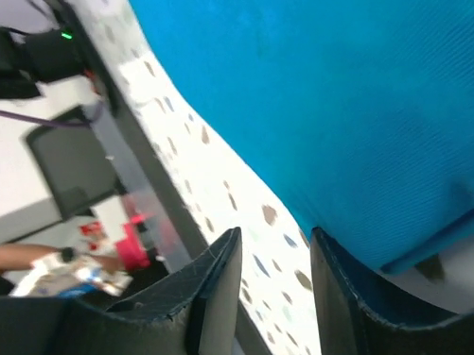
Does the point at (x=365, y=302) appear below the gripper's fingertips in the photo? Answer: Yes.
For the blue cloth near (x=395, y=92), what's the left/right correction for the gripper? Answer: 2.9cm to the right, approximately.
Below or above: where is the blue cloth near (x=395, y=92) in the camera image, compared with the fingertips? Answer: In the camera image, the blue cloth near (x=395, y=92) is above the fingertips.
